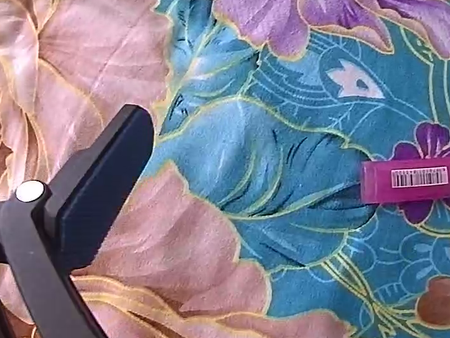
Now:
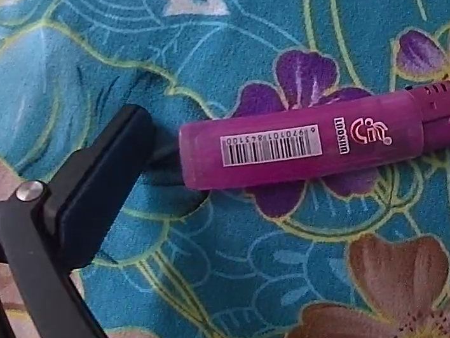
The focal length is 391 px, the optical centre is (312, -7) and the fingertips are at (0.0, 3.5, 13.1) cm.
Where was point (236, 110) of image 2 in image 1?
[392, 158]
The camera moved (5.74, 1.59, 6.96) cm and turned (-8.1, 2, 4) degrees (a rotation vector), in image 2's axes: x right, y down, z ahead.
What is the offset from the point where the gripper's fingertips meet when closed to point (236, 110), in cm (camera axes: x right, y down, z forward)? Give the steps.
In image 1: (392, 158)
Lens distortion: too large to triangulate
Depth ≈ 10.9 cm
Right of the camera ≈ -2.2 cm
Down from the camera ≈ 3.4 cm
From the fingertips = (right, down, depth) - fingertips = (-2.2, 3.4, 10.9) - (0.0, 3.5, 13.1) = (-2.2, -0.1, -2.2) cm
Would the fingertips close on that exact spot? maybe
